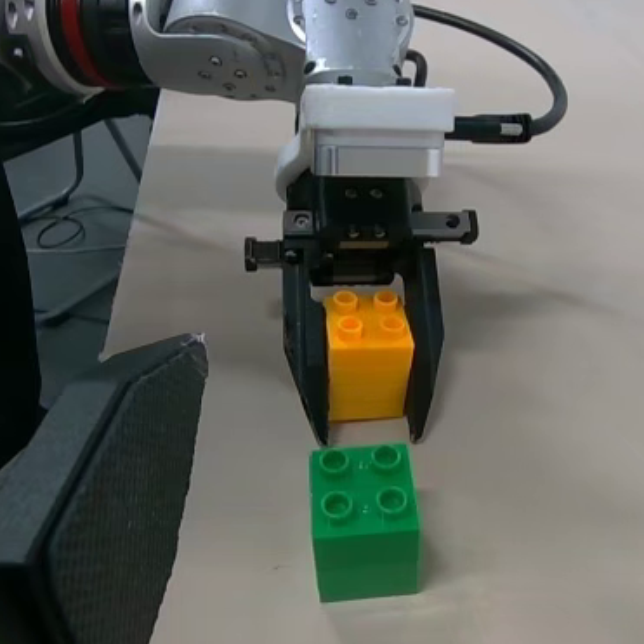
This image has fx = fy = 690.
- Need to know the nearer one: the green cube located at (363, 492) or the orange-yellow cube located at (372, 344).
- The green cube.
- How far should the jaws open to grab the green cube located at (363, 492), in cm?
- Approx. 2.9 cm.
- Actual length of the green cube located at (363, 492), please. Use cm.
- Approx. 4.5 cm.
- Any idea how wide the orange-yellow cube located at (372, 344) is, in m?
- Approx. 0.029 m.
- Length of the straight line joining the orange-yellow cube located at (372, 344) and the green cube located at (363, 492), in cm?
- Approx. 6.0 cm.
